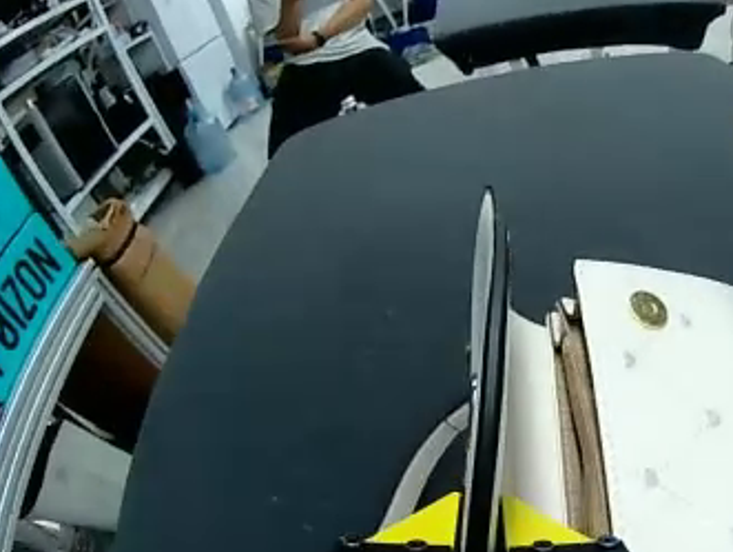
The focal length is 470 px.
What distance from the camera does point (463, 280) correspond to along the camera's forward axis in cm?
34.2

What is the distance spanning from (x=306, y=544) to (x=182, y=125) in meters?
3.863

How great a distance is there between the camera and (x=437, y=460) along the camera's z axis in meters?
0.247

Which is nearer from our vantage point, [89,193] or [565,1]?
[565,1]

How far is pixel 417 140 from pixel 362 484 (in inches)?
16.32

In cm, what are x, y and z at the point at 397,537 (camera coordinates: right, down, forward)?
(0.4, 5.6, 9.1)

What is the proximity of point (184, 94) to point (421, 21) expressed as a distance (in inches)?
88.06

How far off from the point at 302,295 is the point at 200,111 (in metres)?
3.597

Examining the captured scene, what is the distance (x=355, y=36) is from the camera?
59.68 inches

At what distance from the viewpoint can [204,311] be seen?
46.4cm

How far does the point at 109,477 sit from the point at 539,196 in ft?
3.951

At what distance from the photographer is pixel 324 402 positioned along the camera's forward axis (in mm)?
314

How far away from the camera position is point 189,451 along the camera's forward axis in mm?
336

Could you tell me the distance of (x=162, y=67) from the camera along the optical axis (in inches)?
137.67

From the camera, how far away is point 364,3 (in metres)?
1.504

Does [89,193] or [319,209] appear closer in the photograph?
[319,209]

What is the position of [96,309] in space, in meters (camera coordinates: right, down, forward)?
(-0.557, 0.047, 0.840)

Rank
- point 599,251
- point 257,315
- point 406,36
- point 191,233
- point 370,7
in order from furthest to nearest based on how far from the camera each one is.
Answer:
point 406,36
point 191,233
point 370,7
point 257,315
point 599,251

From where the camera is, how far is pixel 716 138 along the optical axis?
35.5 cm

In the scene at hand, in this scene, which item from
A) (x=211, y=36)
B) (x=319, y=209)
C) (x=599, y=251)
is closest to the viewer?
(x=599, y=251)

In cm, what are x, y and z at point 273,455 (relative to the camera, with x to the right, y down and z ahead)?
(-6.8, 11.8, 29.9)

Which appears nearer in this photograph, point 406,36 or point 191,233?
point 191,233

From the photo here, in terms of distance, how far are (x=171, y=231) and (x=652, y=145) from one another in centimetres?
309.7
